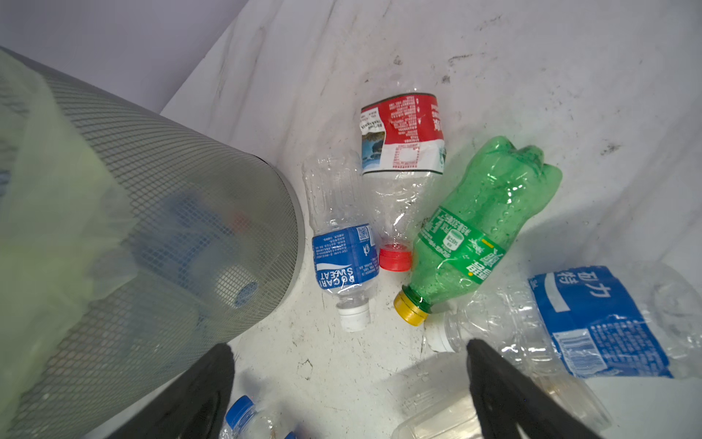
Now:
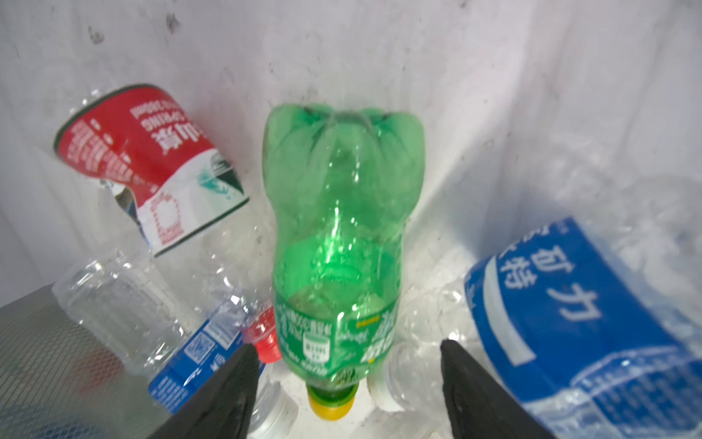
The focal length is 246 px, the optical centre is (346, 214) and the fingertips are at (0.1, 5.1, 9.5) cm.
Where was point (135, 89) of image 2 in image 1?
[434, 97]
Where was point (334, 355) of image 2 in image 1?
[460, 249]
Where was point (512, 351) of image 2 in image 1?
[556, 305]
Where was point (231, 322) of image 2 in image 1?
[383, 231]
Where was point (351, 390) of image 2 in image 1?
[430, 306]
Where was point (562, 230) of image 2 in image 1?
[597, 267]
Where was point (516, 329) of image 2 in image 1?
[562, 297]
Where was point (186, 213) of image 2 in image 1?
[423, 159]
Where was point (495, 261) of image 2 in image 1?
[556, 273]
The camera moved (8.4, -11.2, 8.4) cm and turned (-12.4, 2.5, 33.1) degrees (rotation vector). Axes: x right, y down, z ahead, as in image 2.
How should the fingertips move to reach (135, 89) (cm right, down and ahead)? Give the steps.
In image 1: (434, 97)
Lens distortion: small
Corrected for the turn = (434, 97) rotated by (12.4, -2.5, -33.1) degrees = (330, -6)
Shift in x = 330 - 135 = 195 px
Pixels from centre = 330 - 346 = -16 px
Depth = (focal length · move right - pixels from centre · move ahead) / shift = (246 · 8.4 - (-16) · 8.4) / 195 = (2066.4 - (-134.4)) / 195 = 2200.8 / 195 = 11.3 cm
Right of the camera ≈ -9.7 cm
Down from the camera ≈ -5.4 cm
Offset = (right, down, depth) - fingertips = (-9.7, -5.4, 11.3) - (0.1, 5.1, 9.5) = (-9.8, -10.5, 1.8) cm
Between the fingers? no
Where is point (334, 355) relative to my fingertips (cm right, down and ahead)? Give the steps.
In image 1: (460, 249)
Lens distortion: small
Corrected for the turn = (460, 249) rotated by (12.4, -2.5, -33.1) degrees = (435, 133)
Shift in y = 133 - 355 = -222 px
Pixels from centre = 133 - 214 = -81 px
Depth = (focal length · move down - pixels from centre · move ahead) / shift = (246 · (-11.2) - (-81) · 8.4) / (-222) = (-2755.2 - (-680.4)) / (-222) = -2074.8 / (-222) = 9.3 cm
Right of the camera ≈ -0.5 cm
Down from the camera ≈ 5.0 cm
Offset = (right, down, depth) - fingertips = (-0.5, 5.0, 9.3) - (0.1, 5.1, 9.5) = (-0.6, -0.1, -0.2) cm
Between the fingers? yes
